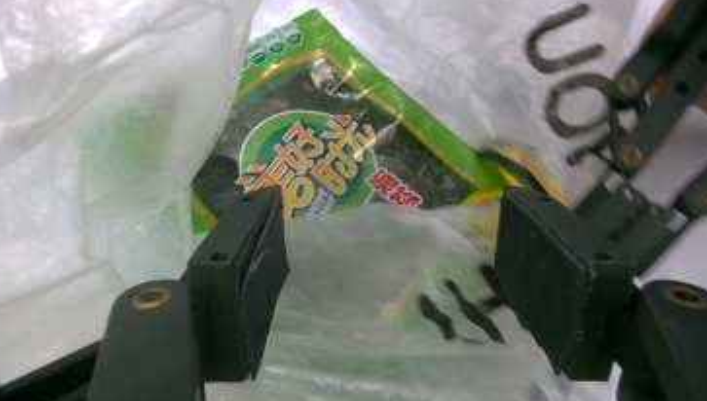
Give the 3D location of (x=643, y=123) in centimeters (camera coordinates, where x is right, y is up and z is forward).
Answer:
(9.0, 2.4, 13.1)

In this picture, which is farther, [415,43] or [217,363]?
[415,43]

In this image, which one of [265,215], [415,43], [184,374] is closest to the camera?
[184,374]

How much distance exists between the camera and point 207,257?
70mm

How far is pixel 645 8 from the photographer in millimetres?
277

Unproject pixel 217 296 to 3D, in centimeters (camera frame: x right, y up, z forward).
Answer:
(-2.2, -1.6, 6.9)

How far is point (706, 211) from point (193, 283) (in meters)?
0.147

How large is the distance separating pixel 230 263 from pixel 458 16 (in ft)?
0.730

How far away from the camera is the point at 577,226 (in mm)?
81

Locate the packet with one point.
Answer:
[347, 152]

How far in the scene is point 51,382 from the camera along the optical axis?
0.060 m

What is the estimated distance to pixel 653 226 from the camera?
0.133 meters

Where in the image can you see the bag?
(84, 133)

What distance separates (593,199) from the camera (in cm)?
13.9

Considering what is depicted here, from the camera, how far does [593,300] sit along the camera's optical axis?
2.61 inches

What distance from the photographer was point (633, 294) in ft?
0.217

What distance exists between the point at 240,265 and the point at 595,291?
0.057 m

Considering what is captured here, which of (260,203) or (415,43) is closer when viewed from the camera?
(260,203)
